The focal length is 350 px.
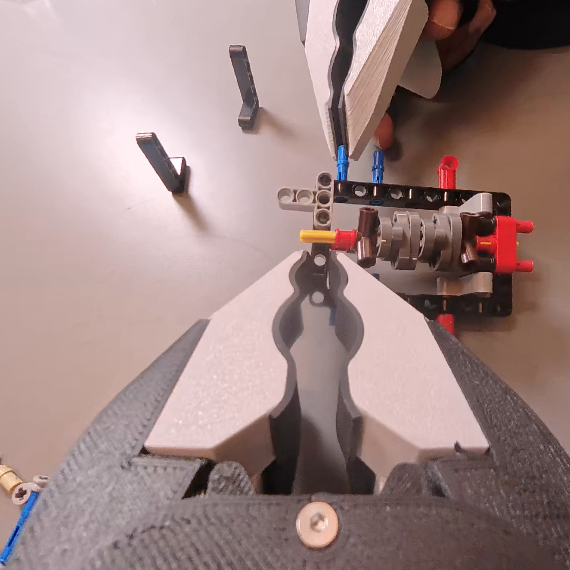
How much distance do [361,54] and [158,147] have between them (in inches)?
4.20

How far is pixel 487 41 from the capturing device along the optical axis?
234mm

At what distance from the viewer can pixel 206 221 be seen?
0.657ft

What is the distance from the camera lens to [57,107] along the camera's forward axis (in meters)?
0.26

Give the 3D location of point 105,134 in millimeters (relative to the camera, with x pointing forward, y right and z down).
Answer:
(240, -114, -98)

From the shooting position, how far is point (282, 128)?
8.76 inches

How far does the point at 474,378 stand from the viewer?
0.244 ft

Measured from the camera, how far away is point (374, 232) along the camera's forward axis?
0.13 metres

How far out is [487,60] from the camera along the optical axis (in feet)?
0.74

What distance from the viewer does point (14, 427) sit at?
16.7 cm

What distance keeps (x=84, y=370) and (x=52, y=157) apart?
14.6 cm

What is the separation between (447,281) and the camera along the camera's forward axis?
0.470 ft

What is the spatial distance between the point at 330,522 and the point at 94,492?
0.04 m

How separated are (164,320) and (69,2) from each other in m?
0.31

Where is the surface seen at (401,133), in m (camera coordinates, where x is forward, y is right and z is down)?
(0.209, 0.073, -0.094)

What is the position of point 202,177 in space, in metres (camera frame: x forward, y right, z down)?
(0.214, -0.048, -0.064)
